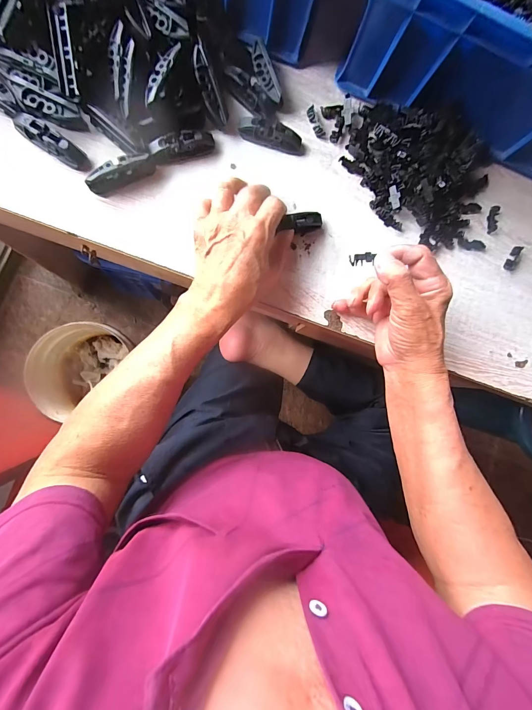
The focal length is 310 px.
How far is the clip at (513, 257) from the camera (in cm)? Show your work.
Opposite edges: (520, 246), (507, 271)
Physical size ~ 3.6 cm
Apparent size = sqrt((520 - 507)**2 + (271 - 246)**2) = 28 px
Distance = focal length * physical size / apparent size = 310 * 3.6 / 28 = 39.9 cm
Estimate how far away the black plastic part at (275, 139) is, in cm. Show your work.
Opposite edges: (237, 128), (304, 147)
Physical size ~ 7.8 cm
Apparent size = sqrt((304 - 237)**2 + (147 - 128)**2) = 70 px
Distance = focal length * physical size / apparent size = 310 * 7.8 / 70 = 34.5 cm
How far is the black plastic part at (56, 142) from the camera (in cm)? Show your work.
Opposite edges: (15, 116), (90, 170)
Physical size ~ 9.2 cm
Apparent size = sqrt((90 - 15)**2 + (170 - 116)**2) = 92 px
Distance = focal length * physical size / apparent size = 310 * 9.2 / 92 = 31.0 cm
